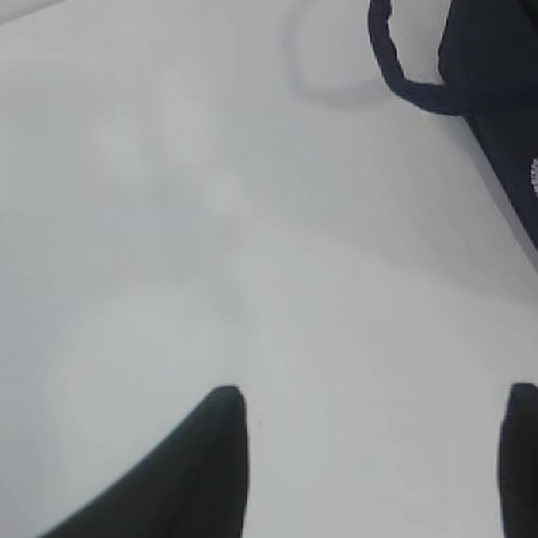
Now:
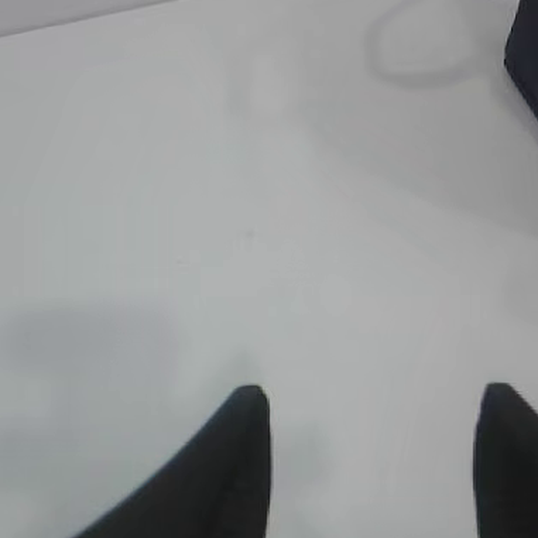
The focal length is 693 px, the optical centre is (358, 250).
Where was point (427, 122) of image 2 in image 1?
[362, 156]
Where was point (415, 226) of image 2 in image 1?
[363, 295]
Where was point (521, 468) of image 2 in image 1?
on the gripper
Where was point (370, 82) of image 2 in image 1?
[295, 105]
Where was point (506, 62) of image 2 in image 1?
[441, 72]
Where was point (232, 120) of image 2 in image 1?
[150, 172]
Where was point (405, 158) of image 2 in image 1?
[344, 207]
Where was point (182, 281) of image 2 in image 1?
[131, 390]
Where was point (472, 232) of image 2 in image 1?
[421, 296]
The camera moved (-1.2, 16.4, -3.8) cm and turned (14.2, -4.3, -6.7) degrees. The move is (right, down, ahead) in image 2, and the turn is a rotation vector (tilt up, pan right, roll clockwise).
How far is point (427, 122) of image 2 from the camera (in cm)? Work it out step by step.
Match in image 1: (362, 156)
Lens distortion: small
Corrected for the turn = (362, 156) rotated by (-14.2, 4.3, 6.7) degrees = (415, 333)
Parallax in y = 333 - 122 = 211 px
Pixels from centre = 333 - 250 = 83 px
Depth = (focal length · move down - pixels from centre · move ahead) / parallax = (693 · 16.4 - 83 · (-3.8)) / 211 = (11365.2 - (-315.4)) / 211 = 11680.6 / 211 = 55.4 cm
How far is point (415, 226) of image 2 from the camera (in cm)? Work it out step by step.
Match in image 1: (363, 295)
Lens distortion: small
Corrected for the turn = (363, 295) rotated by (-14.2, 4.3, 6.7) degrees = (401, 478)
Parallax in y = 478 - 226 = 252 px
Pixels from centre = 478 - 250 = 228 px
Depth = (focal length · move down - pixels from centre · move ahead) / parallax = (693 · 16.4 - 228 · (-3.8)) / 252 = (11365.2 - (-866.4)) / 252 = 12231.6 / 252 = 48.5 cm
